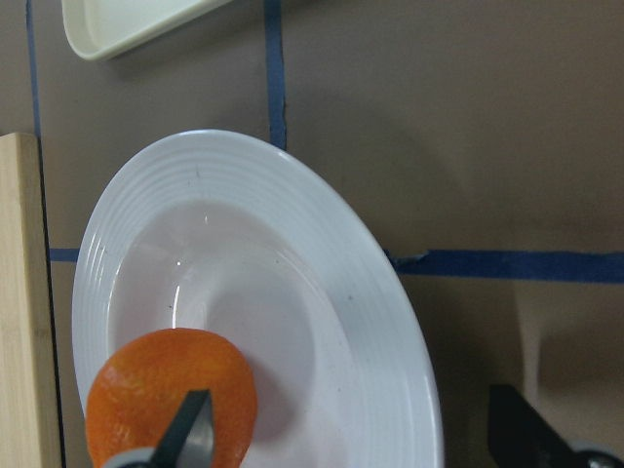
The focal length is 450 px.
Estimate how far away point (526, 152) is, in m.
0.152
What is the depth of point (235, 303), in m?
0.224
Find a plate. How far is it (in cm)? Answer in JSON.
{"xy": [215, 234], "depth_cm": 21.3}
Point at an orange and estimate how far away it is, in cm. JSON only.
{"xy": [139, 389], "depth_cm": 18.2}
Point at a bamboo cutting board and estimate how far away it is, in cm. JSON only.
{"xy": [29, 411], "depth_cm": 37.1}
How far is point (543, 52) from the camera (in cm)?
14.7
